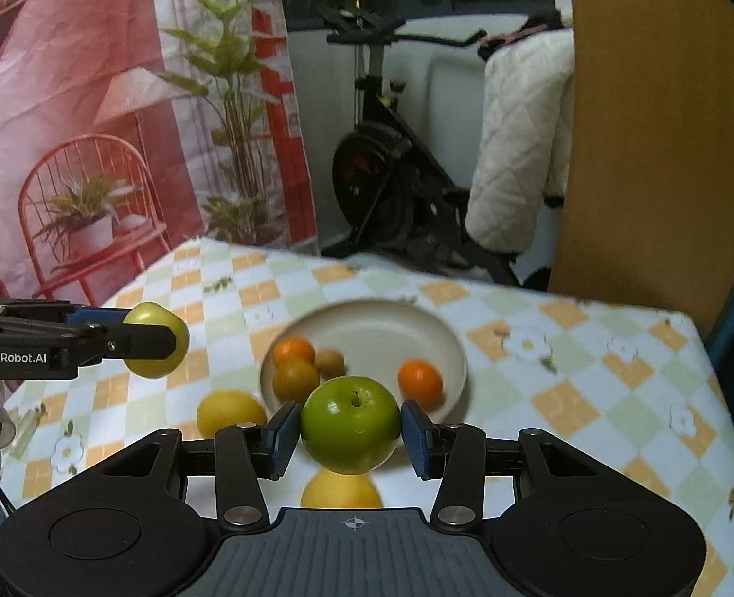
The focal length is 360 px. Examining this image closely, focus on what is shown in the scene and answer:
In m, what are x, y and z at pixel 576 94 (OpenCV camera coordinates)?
(0.304, -0.300, 0.401)

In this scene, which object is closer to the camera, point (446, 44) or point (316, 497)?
point (316, 497)

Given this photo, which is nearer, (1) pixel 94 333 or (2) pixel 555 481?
(2) pixel 555 481

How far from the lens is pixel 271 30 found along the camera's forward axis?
2.802 ft

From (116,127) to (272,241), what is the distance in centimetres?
64.4

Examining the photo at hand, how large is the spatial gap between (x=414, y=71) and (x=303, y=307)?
48.86 inches

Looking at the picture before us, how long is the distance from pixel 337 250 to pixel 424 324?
1.19 m

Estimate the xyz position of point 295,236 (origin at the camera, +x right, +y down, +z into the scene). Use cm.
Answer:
(-24.9, -21.9, 124.8)

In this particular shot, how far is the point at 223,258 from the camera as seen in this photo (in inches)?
23.45

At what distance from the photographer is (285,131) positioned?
1.05 meters

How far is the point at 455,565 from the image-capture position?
0.04 meters

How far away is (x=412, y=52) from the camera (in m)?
1.20

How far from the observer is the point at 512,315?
1.345ft

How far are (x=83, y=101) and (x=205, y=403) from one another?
908 mm

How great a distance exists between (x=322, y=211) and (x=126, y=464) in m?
1.61

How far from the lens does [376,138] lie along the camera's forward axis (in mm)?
1181

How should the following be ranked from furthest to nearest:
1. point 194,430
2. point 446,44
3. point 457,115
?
point 457,115 → point 446,44 → point 194,430

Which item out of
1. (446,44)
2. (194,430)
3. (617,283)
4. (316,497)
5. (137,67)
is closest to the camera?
(316,497)

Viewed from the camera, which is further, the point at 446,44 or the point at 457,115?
the point at 457,115

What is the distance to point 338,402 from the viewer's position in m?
0.13

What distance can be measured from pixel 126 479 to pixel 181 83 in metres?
1.07

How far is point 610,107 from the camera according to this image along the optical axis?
36.4cm

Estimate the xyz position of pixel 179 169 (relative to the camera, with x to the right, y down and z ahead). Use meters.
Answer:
(-0.531, -0.380, 0.895)
